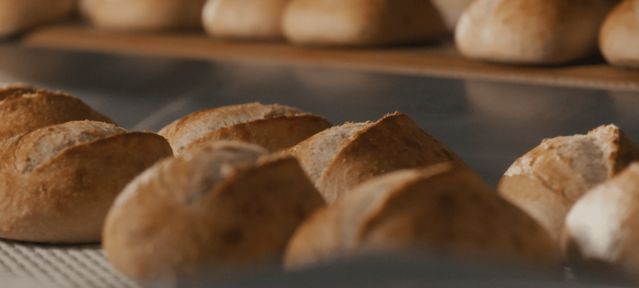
the round bread loaf at (422,223) observed depth ... 39.1 cm
lens-to-pixel (231,169) distance ... 43.0 cm
measured distance pixel (472,190) to the round bread loaf at (422,223) ... 3.3 cm
estimated depth of pixel (472,190) ... 41.3 cm
pixel (457,216) depth (from camera) ... 40.0 cm
pixel (369,219) distance from viewpoint ... 38.9 cm
estimated 3D distance, pixel (231,169) to pixel (457,216) ... 9.7 cm
